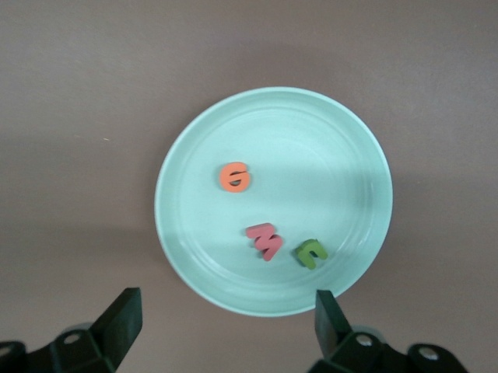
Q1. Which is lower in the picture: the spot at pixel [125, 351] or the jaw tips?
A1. The spot at pixel [125, 351]

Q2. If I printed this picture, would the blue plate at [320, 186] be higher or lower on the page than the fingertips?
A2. Higher

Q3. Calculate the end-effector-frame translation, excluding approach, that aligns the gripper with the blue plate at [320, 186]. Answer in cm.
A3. Right by 7.4 cm; up by 4.9 cm

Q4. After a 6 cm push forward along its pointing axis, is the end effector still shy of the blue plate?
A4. Yes

